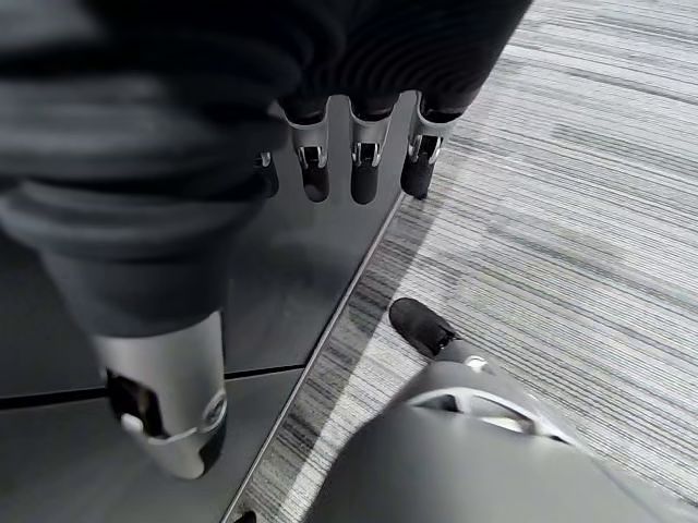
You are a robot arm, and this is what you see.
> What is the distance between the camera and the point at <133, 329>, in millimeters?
About 67 millimeters.
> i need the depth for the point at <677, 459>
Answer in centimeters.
About 44.4 centimeters.
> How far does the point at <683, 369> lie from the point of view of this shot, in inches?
About 18.2 inches.
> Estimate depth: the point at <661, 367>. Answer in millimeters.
About 470 millimeters.
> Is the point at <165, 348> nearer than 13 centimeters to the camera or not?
Yes.
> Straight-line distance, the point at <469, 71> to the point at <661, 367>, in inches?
About 23.5 inches.
